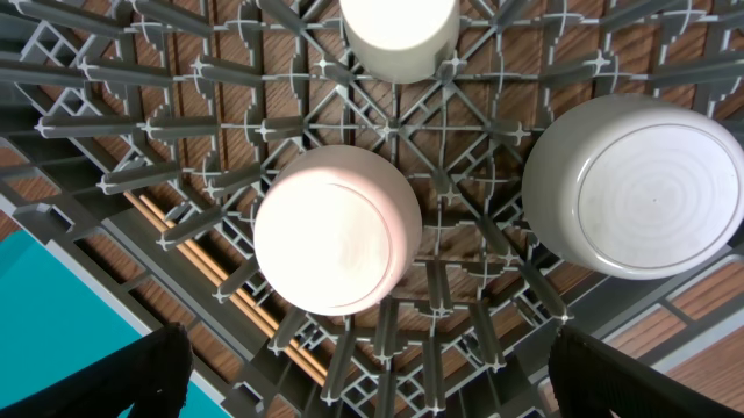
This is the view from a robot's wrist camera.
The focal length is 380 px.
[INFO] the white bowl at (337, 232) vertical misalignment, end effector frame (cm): 4 down
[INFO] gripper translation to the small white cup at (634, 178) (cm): 14 right, then 0 up, then 12 forward
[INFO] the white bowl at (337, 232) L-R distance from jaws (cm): 2 left
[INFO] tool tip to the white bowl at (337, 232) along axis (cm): 13
